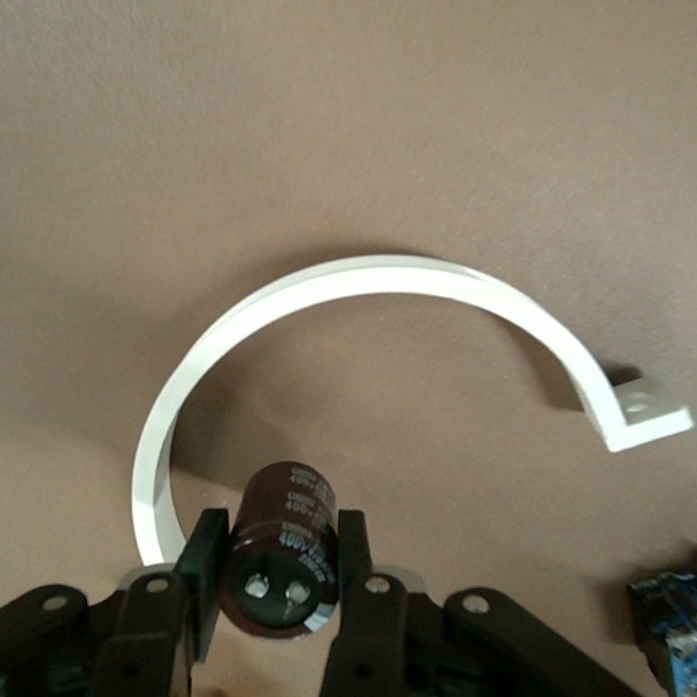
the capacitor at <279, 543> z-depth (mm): 135
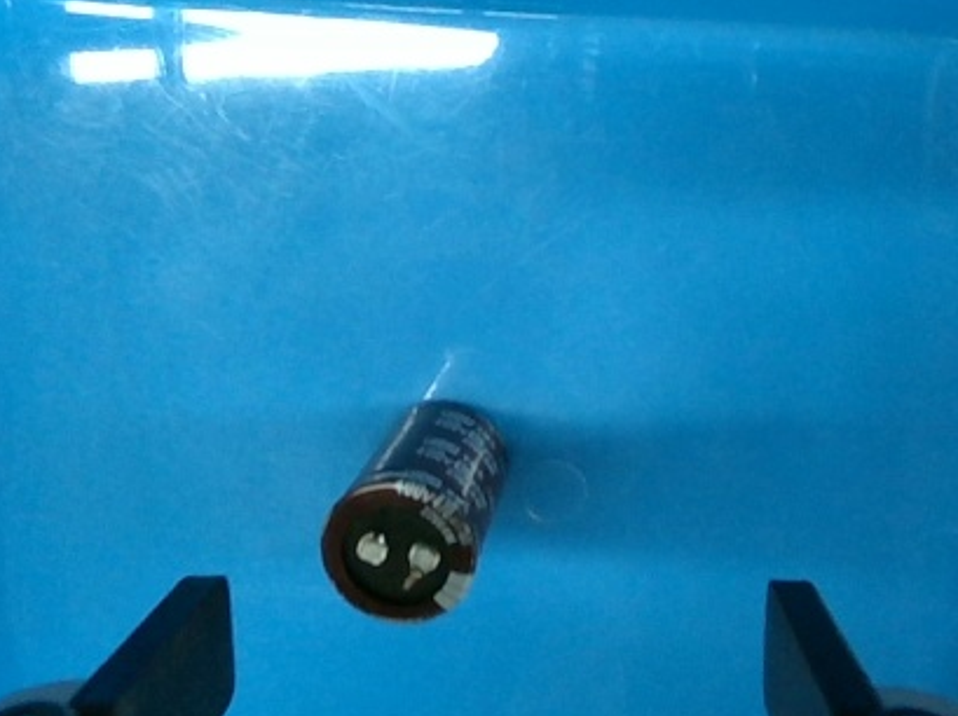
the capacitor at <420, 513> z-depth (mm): 168
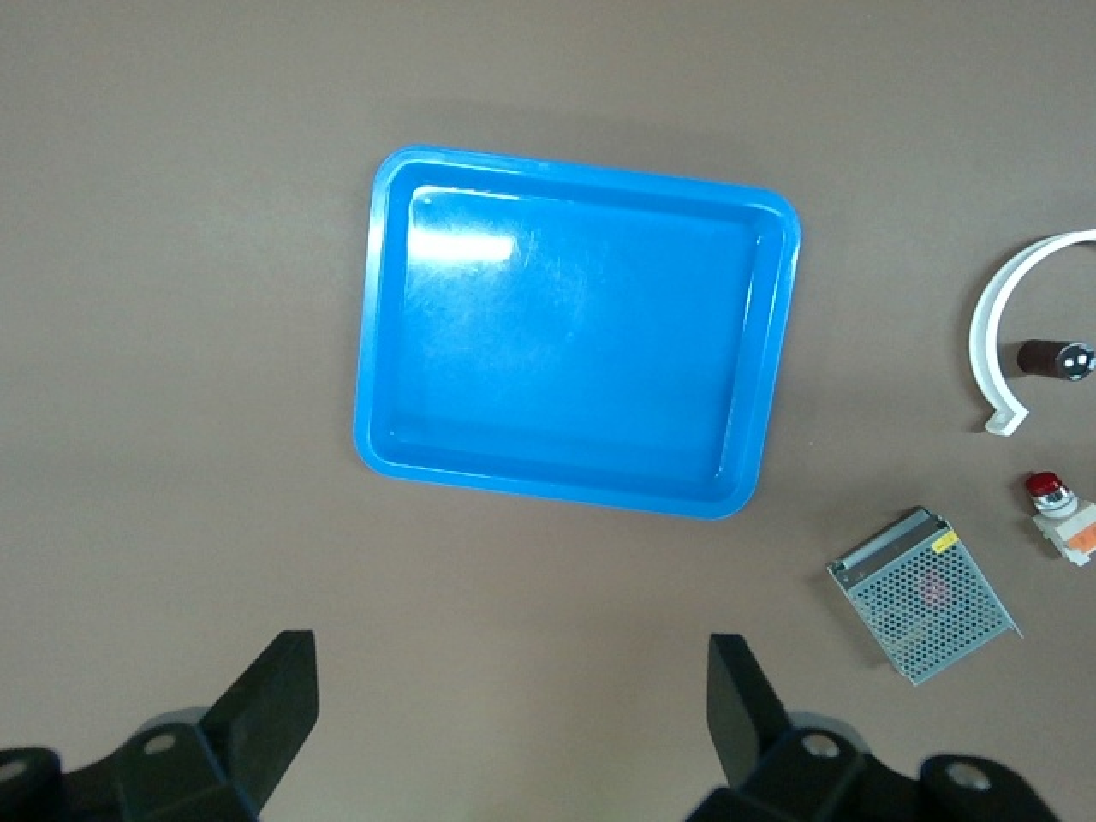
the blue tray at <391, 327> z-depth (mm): 546
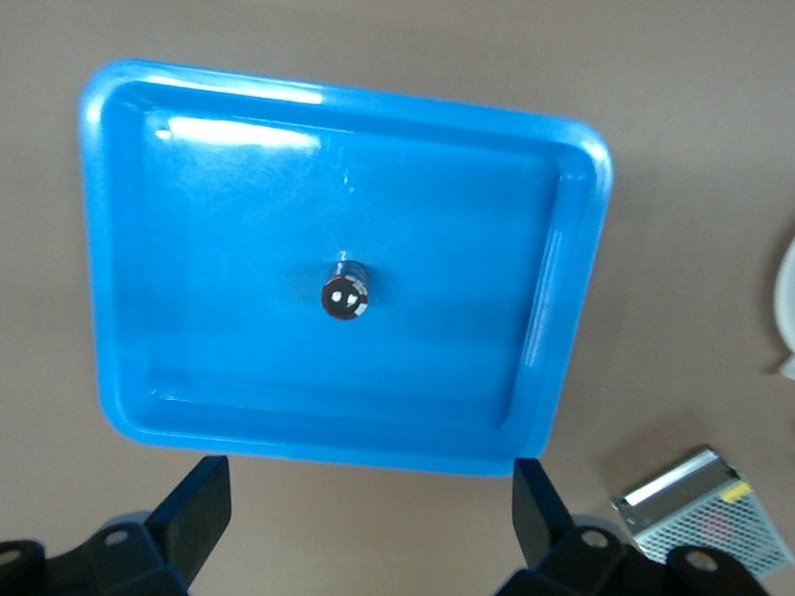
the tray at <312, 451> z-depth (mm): 363
